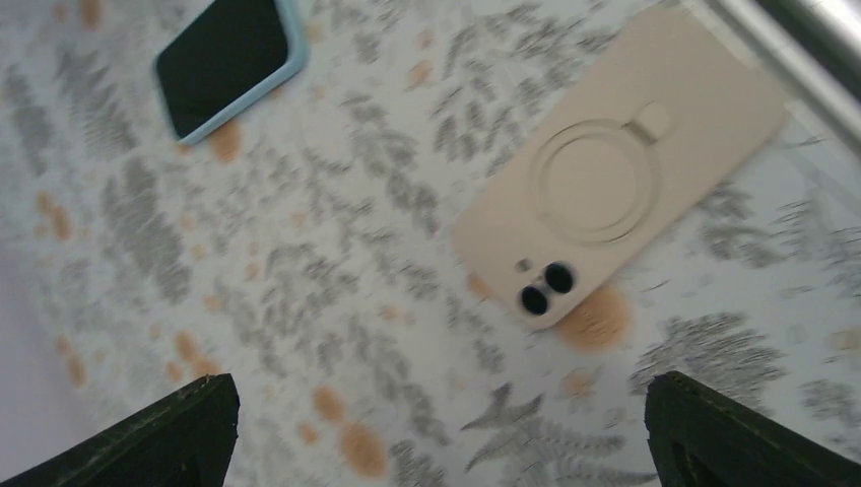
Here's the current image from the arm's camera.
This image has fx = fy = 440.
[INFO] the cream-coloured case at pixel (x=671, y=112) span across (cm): 8
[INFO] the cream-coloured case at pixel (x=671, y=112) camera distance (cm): 19
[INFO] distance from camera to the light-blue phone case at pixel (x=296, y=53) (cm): 28
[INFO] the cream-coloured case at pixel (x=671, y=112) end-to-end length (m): 0.15
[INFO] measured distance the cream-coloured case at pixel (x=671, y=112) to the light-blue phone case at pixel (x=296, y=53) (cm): 22
